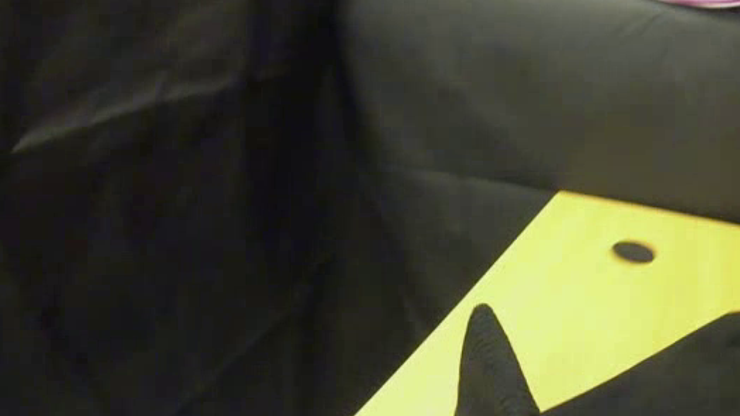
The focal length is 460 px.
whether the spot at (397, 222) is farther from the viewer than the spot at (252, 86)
Yes
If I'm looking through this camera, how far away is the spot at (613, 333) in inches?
13.1
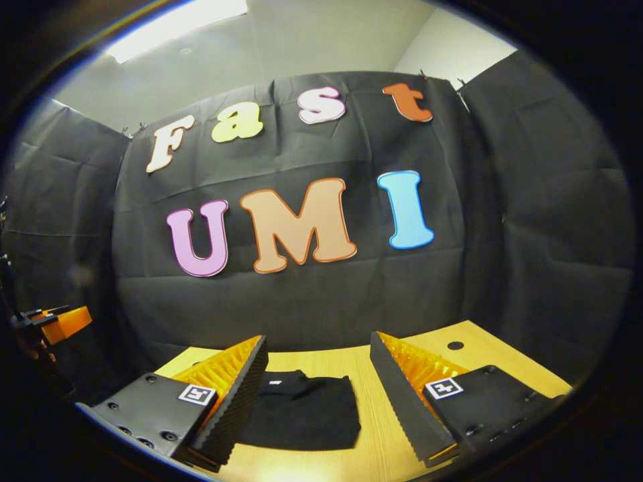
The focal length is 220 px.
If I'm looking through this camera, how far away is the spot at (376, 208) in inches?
28.0
